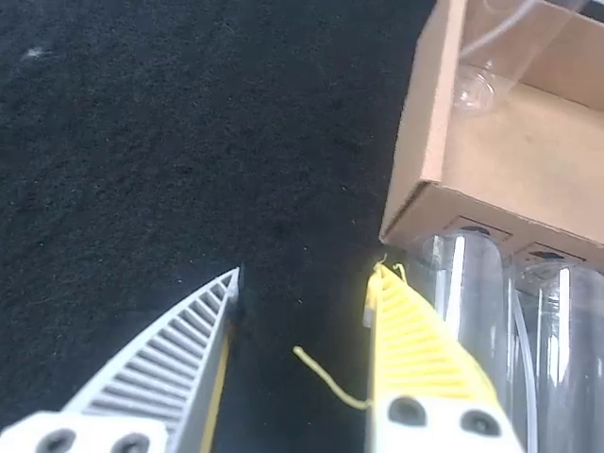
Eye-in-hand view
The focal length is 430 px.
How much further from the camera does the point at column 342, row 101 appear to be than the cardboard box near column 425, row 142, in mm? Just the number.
76
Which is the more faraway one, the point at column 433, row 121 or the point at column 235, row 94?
point at column 235, row 94
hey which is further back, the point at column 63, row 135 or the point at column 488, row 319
point at column 63, row 135
